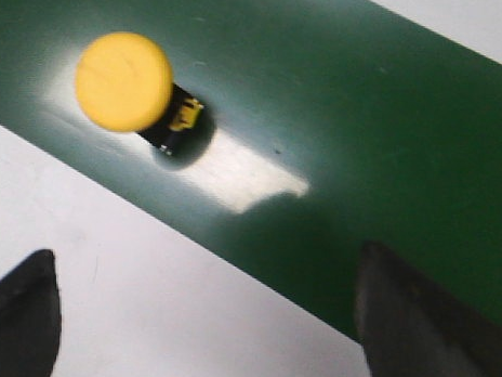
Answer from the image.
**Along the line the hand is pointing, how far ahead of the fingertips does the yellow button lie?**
7.6 cm

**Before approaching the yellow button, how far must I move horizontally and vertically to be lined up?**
3.1 cm left; 2.6 cm up

